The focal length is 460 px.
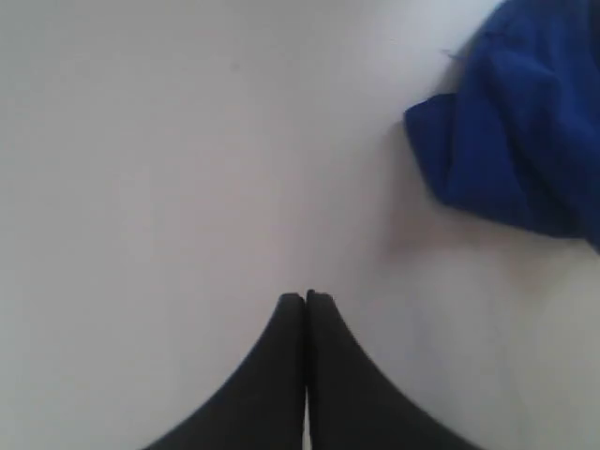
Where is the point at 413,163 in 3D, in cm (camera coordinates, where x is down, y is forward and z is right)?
(-2.7, 30.1, 7.5)

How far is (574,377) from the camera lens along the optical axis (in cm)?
29.4

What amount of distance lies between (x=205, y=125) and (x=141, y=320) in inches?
4.43

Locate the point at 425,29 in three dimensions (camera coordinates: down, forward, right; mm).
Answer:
(-124, 330, 90)

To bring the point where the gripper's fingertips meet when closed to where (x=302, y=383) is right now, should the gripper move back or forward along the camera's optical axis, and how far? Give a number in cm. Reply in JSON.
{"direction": "back", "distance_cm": 3.0}

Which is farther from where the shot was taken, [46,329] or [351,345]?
[46,329]

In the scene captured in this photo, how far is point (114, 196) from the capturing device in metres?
0.245

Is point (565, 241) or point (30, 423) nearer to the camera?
point (30, 423)

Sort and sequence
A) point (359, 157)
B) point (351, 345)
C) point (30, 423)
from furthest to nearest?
point (359, 157) > point (30, 423) > point (351, 345)

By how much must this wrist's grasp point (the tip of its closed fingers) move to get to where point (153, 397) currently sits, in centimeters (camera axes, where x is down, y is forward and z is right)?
(6.2, 10.8, -7.3)

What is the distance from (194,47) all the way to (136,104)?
0.166 ft

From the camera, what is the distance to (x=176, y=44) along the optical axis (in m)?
0.274

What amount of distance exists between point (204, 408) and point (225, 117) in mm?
221

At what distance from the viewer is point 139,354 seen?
23.0cm

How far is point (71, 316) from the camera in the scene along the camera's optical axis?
225 mm

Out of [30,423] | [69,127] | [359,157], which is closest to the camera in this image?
[30,423]

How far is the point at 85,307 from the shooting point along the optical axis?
0.749 feet

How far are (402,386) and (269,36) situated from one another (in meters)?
0.225

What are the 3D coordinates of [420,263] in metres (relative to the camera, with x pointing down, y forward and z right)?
(0.037, 0.284, 0.075)

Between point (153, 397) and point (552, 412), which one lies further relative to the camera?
point (552, 412)

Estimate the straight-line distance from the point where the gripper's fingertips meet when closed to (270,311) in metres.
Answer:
0.137

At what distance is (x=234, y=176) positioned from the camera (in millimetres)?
266

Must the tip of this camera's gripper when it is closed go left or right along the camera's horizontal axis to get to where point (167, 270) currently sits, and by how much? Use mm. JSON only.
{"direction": "left", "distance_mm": 71}

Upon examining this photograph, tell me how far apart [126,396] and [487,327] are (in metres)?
0.208

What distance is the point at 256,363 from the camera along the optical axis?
83 mm

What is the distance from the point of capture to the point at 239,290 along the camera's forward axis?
0.251 m
